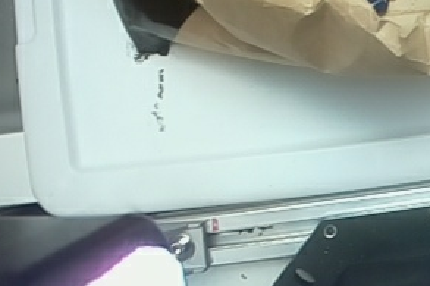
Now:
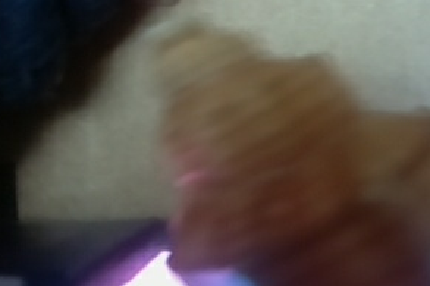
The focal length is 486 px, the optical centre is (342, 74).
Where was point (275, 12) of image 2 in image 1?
out of view
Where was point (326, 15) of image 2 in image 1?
out of view
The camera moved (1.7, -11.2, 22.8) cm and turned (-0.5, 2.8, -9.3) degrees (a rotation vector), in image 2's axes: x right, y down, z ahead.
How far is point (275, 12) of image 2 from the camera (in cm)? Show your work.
In image 1: out of view, so can't triangulate
Depth by eye ~ 6.2 cm
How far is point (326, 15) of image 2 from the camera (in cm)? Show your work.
In image 1: out of view, so can't triangulate
Depth by eye ~ 6.2 cm
